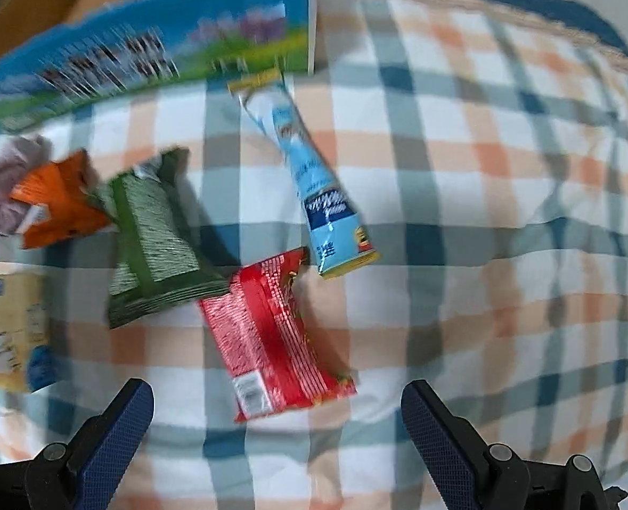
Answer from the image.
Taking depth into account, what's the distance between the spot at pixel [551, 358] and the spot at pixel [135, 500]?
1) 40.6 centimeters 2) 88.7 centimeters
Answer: 1
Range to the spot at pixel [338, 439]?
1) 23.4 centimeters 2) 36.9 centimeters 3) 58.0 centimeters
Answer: 1
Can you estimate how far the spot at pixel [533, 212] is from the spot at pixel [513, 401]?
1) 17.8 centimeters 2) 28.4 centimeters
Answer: 1
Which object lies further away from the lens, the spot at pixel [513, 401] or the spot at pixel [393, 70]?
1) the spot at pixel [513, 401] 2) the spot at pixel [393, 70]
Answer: 2
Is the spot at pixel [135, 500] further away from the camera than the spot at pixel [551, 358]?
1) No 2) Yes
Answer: 1
